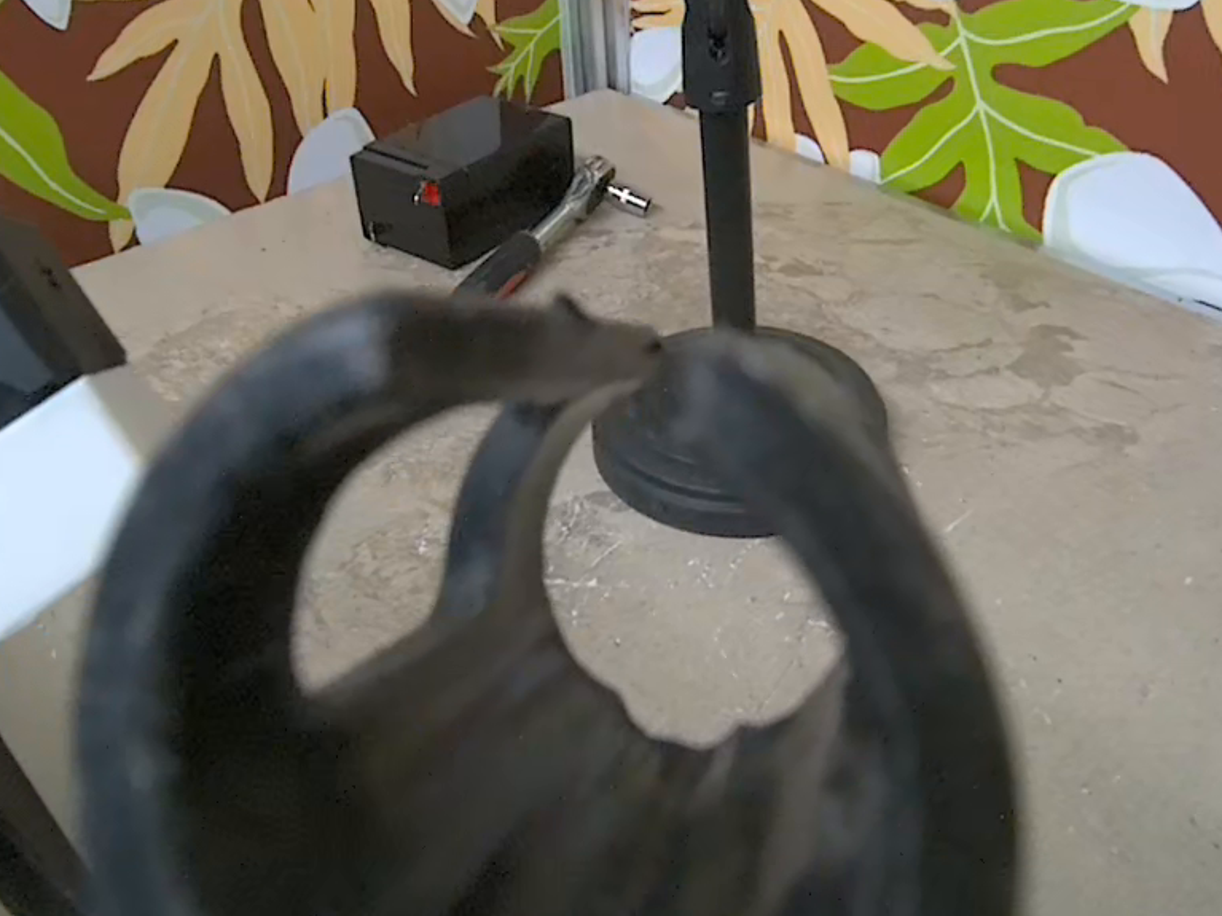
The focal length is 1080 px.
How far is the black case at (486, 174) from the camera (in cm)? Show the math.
Physical size ≈ 12.2 cm
Opposite edges: (362, 226), (573, 139)
Size in pixels = √((573 - 362)² + (226 - 139)²) = 228 px
Depth = focal length · physical size / size in pixels = 1080 · 12.2 / 228 = 57.8 cm
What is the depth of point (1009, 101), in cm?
56.4
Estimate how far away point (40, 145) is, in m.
0.59
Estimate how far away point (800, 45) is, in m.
0.66
